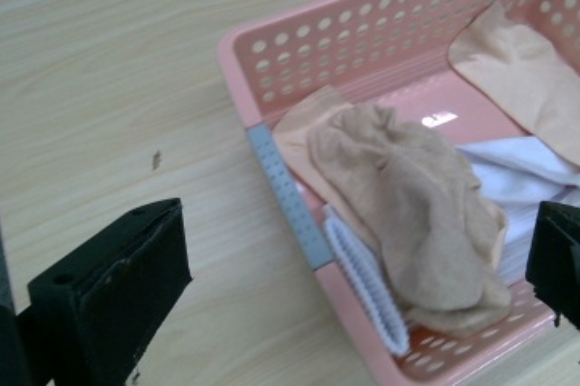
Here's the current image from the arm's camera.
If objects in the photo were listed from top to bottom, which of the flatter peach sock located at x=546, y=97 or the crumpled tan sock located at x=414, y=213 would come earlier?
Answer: the flatter peach sock
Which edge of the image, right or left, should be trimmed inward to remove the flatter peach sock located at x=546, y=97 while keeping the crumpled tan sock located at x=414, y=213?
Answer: right
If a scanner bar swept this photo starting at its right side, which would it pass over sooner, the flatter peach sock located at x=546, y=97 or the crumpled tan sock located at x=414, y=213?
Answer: the flatter peach sock
